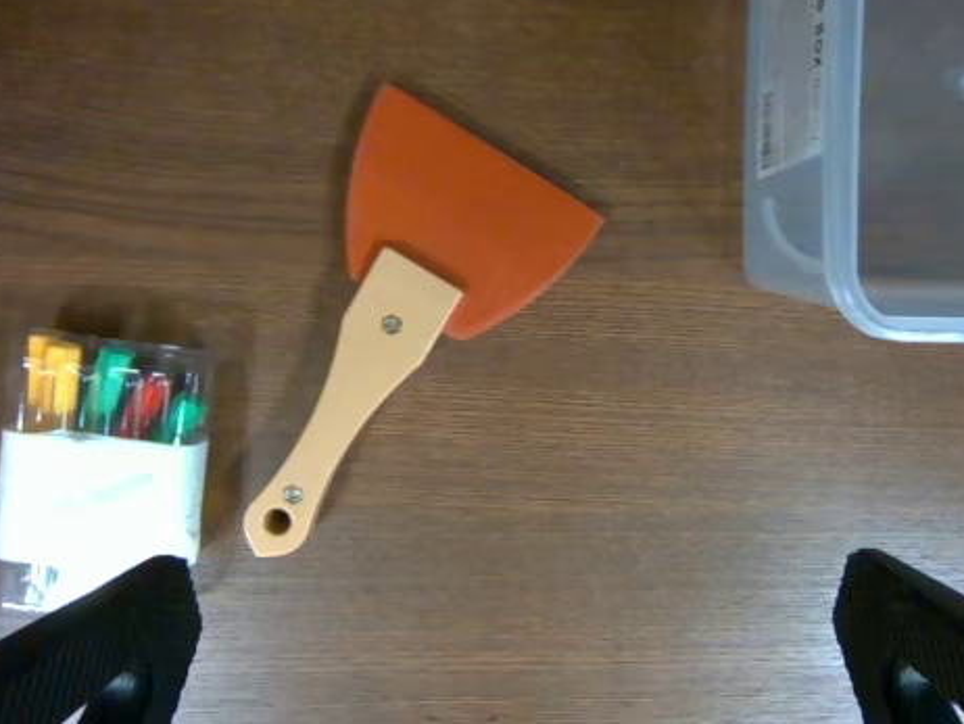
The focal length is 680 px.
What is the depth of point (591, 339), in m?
0.271
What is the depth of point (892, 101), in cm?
26.4
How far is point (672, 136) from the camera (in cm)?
26.4
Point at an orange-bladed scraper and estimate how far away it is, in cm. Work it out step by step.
Location: (470, 232)
Opposite edges: (250, 542), (495, 149)
Apparent size = sqrt((495 - 250)**2 + (542 - 149)**2) = 463 px
True size ~ 17.7 cm
Depth = focal length * true size / apparent size = 680 * 17.7 / 463 = 26.0 cm
